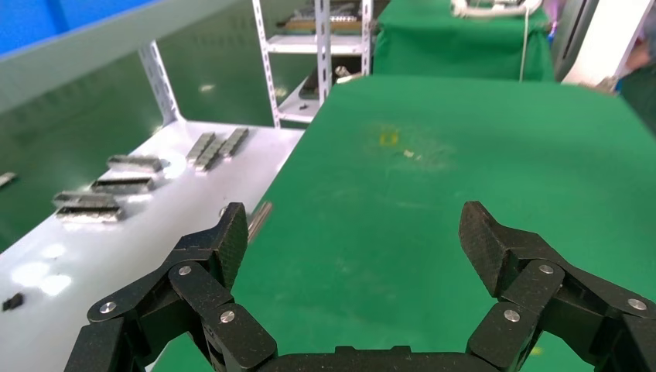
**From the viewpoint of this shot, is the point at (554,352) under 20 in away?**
yes

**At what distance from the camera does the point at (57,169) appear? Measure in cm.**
193.0 cm or so.

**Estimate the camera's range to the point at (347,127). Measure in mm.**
It's 642 mm away.

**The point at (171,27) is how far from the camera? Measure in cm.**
Maybe 28.2 cm.

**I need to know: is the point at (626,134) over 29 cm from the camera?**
yes

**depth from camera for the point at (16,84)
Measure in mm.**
195 mm.

